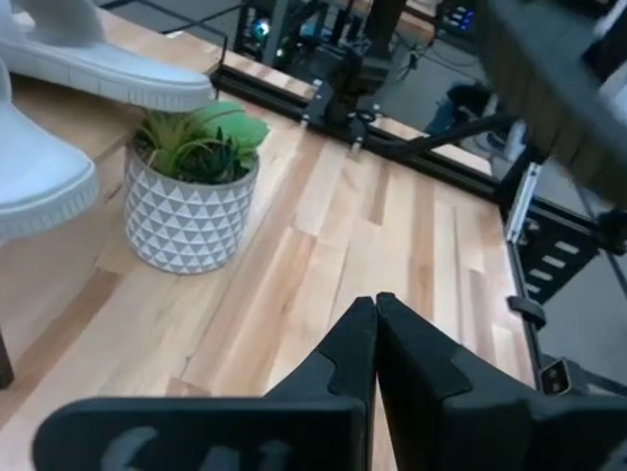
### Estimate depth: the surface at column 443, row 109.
267.6 centimeters

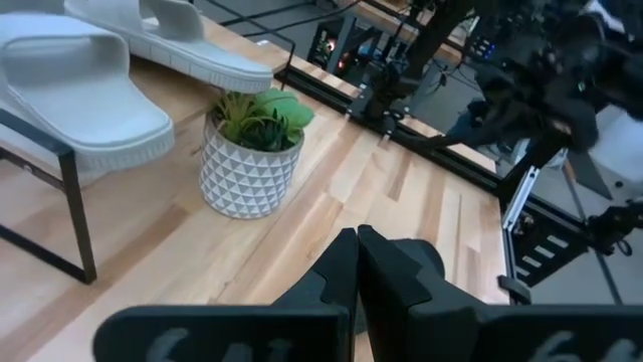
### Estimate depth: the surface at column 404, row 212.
61.1 centimeters

